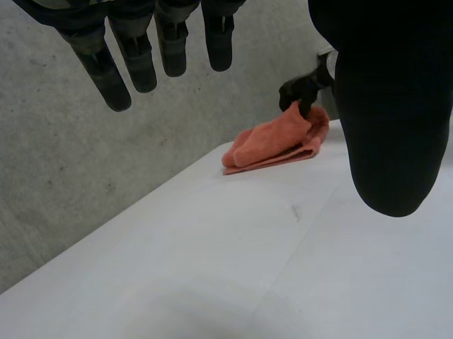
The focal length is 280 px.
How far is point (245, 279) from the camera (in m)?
0.307
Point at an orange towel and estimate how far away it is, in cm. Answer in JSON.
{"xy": [288, 139], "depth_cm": 55.9}
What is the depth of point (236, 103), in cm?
109.0
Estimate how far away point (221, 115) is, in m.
1.025
